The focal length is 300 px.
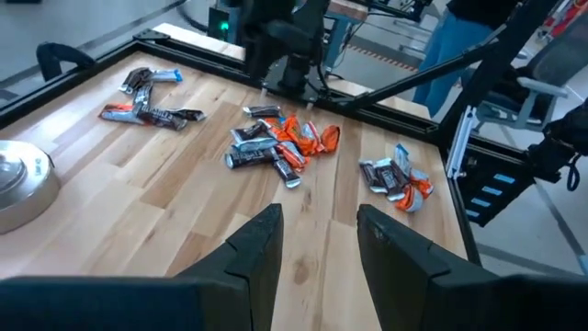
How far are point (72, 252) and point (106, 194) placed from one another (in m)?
0.086

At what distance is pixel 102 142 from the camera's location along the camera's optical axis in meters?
0.460

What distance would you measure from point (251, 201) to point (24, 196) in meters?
0.266

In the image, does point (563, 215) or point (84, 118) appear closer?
point (84, 118)

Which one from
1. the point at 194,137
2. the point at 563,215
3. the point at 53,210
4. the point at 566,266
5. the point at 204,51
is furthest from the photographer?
the point at 563,215

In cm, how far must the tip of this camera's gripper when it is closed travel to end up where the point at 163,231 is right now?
32.7

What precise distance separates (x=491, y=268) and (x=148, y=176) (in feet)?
6.139

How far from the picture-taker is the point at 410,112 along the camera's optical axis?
75.6cm

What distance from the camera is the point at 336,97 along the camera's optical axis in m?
0.709

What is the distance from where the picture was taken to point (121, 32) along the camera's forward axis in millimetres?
2577

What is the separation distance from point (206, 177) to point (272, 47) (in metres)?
0.220

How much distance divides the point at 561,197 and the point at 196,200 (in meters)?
2.974

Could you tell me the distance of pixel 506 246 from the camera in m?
1.803

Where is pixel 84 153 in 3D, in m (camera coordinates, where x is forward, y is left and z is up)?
(0.435, 0.313, 0.022)

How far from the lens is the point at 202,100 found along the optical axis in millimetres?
598

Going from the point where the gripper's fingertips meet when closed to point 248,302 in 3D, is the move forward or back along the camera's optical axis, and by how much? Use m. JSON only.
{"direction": "back", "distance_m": 0.053}

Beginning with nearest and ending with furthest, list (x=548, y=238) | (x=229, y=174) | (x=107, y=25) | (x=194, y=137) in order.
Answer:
(x=229, y=174)
(x=194, y=137)
(x=548, y=238)
(x=107, y=25)

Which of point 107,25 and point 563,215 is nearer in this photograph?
point 563,215

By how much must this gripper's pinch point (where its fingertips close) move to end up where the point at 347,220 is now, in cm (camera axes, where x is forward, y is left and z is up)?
(35.2, -7.0, -6.2)

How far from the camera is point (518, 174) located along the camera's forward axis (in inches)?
26.65

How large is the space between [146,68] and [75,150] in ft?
0.741

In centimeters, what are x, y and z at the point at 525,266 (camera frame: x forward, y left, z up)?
(171.8, -133.8, -57.4)

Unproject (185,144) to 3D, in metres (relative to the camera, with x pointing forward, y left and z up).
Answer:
(0.497, 0.185, 0.039)

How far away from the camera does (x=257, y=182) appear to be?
0.475 m

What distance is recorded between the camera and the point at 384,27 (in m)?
4.298

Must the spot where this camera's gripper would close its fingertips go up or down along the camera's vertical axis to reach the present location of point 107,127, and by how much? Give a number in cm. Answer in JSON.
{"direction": "up", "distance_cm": 8.6}

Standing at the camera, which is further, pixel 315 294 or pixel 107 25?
pixel 107 25
